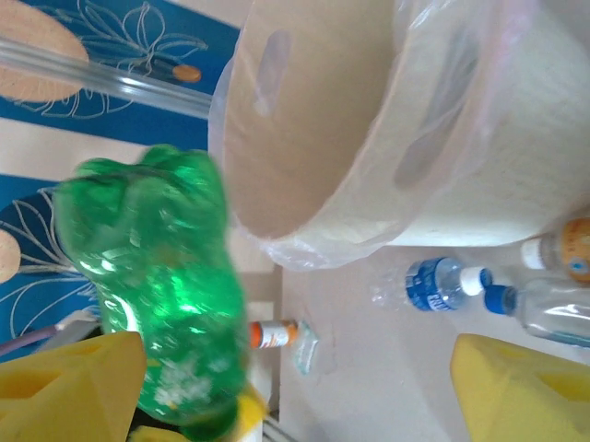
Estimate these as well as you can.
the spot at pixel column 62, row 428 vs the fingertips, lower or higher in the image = lower
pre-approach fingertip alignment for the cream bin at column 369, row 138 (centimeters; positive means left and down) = -3.4, -2.9
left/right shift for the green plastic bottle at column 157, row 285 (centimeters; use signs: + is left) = 5.1
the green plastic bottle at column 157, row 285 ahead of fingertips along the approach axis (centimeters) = 3.8
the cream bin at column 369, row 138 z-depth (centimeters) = 17.6
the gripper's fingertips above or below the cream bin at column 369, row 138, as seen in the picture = below
